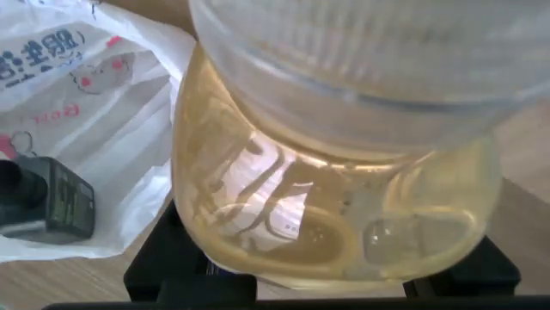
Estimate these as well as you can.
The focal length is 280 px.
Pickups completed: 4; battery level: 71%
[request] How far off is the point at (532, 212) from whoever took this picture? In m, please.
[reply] 0.464
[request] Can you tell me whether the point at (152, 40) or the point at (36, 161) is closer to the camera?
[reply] point at (36, 161)
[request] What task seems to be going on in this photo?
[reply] Picking up or moving a container
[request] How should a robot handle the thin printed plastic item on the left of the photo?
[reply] Pinch it gently and lift slowly so that it doesn't tear or tip what rests on it.
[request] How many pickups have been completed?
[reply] 4 pickups
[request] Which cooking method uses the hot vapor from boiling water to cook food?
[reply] Steaming
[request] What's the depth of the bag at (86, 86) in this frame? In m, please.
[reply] 0.357
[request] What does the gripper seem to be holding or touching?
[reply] It seems to be holding a clear, yellowish rounded container.
